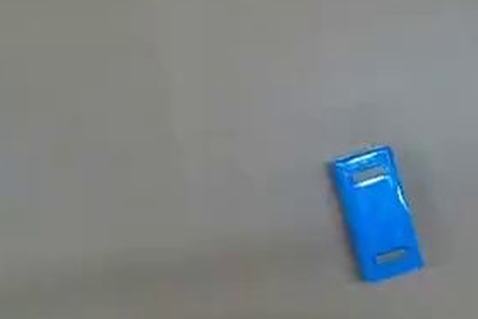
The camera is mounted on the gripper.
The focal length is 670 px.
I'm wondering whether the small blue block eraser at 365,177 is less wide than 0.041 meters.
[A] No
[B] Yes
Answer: A
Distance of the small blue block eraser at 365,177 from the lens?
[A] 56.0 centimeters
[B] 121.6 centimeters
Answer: A
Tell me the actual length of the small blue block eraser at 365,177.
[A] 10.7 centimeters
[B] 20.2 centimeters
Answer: A
